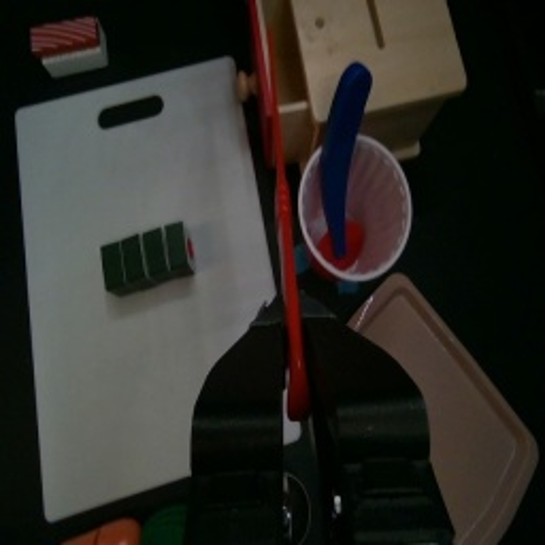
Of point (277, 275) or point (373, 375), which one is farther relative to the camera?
point (277, 275)

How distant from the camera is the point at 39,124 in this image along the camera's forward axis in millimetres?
442

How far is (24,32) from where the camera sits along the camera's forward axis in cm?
47.7

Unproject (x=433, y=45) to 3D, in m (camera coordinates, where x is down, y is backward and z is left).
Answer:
(-0.180, -0.348, -0.167)

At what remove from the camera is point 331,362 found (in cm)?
8.8

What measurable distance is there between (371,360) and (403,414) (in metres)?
0.017

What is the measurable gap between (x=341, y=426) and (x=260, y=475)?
0.063ft

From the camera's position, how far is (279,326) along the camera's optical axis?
108mm

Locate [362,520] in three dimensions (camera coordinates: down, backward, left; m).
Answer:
(0.037, -0.066, -0.018)

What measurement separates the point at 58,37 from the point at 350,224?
42.3 cm

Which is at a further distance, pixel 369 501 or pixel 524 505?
pixel 524 505

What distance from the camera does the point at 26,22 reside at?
482mm

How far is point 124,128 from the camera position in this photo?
440 millimetres

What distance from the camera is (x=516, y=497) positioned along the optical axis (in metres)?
0.332

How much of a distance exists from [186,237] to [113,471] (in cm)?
19.9

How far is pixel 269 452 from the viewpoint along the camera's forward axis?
2.78 inches

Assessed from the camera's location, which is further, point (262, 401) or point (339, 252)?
point (339, 252)

